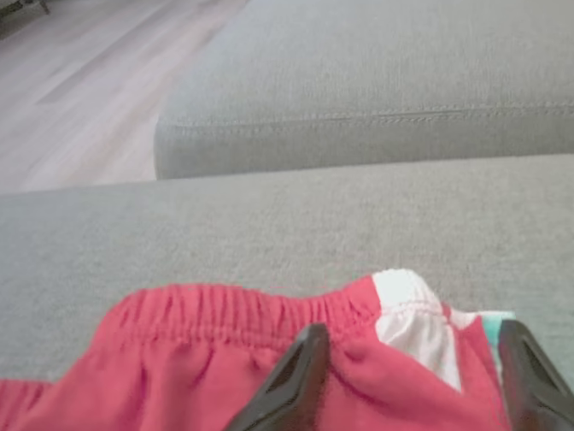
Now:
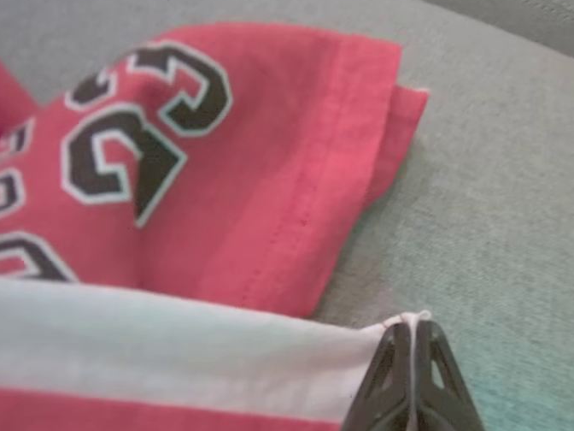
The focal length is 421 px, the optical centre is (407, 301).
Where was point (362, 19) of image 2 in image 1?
[332, 218]
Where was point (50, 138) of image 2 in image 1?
out of view
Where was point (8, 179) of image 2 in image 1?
out of view
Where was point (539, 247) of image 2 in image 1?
out of view
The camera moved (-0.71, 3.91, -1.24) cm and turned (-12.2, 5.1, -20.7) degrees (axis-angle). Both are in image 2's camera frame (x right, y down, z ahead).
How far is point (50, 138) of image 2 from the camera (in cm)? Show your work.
Match in image 1: out of view, so can't triangulate
Depth ≈ 7.3 cm
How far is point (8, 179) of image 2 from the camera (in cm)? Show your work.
Match in image 1: out of view, so can't triangulate
Depth ≈ 7.2 cm
